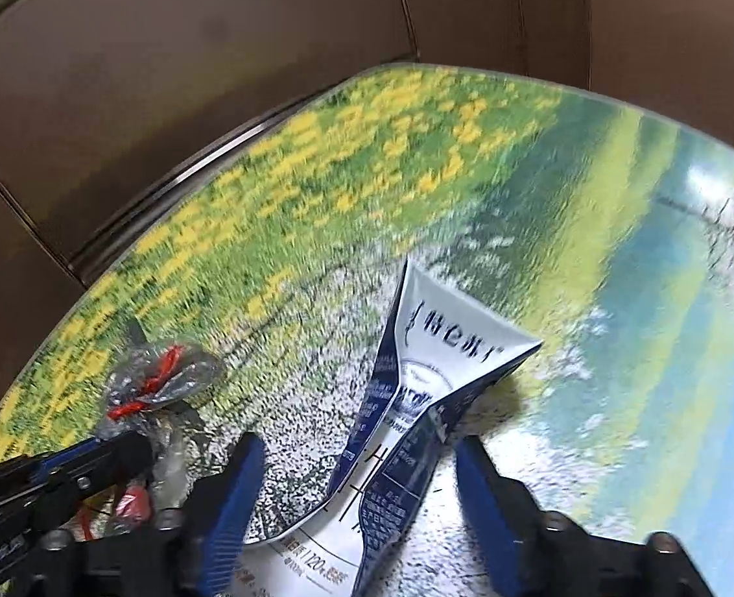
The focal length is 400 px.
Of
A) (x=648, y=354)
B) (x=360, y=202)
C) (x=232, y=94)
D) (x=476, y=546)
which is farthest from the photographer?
(x=232, y=94)

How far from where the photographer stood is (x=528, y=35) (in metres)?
0.646

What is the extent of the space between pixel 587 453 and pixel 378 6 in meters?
0.580

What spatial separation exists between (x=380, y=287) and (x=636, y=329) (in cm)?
12.6

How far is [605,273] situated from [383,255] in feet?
0.381

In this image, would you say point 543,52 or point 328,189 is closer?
point 328,189

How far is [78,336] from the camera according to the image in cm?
24.7

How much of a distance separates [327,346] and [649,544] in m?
0.152

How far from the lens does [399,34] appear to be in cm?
50.3

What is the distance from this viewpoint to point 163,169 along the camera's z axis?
421 mm

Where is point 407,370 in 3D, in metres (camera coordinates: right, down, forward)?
(0.013, 0.023, 0.126)

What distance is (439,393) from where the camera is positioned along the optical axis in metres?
0.119

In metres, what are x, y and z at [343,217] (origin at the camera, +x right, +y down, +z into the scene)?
(-0.014, -0.050, 0.243)

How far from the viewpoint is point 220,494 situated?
82mm

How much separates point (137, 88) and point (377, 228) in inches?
13.49

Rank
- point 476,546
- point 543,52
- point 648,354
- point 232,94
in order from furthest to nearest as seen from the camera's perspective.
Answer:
point 543,52 → point 232,94 → point 648,354 → point 476,546

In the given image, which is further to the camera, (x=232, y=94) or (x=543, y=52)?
(x=543, y=52)

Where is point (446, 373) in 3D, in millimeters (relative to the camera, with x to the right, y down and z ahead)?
(25, 23, 124)

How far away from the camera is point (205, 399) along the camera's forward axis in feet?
0.595

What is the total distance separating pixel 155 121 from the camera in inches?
14.99

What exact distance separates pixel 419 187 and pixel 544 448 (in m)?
0.173

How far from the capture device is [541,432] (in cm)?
13.5

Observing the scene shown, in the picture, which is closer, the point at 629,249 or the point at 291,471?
the point at 291,471
